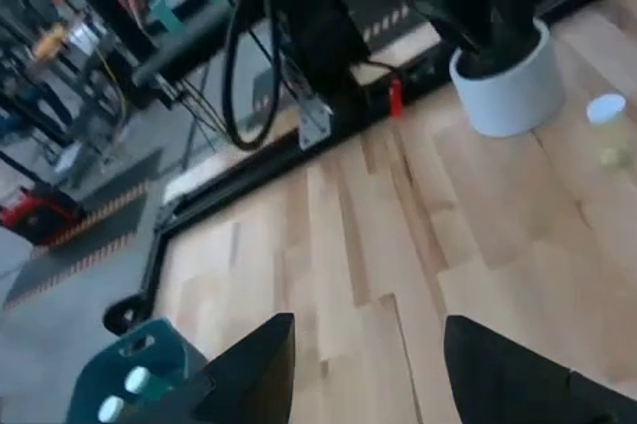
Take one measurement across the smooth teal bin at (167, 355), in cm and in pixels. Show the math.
True size ~ 13.5 cm
Edge pixels: (71, 399), (185, 342)
Size in pixels = sqrt((185 - 71)**2 + (399 - 342)**2) = 127 px
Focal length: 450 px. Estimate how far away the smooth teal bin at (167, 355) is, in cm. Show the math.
Distance = focal length * true size / size in pixels = 450 * 13.5 / 127 = 47.8 cm
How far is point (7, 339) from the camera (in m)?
2.88
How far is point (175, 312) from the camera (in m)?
0.61
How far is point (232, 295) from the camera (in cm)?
56.1
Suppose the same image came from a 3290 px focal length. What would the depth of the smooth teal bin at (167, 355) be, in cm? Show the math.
Distance = focal length * true size / size in pixels = 3290 * 13.5 / 127 = 349.7 cm
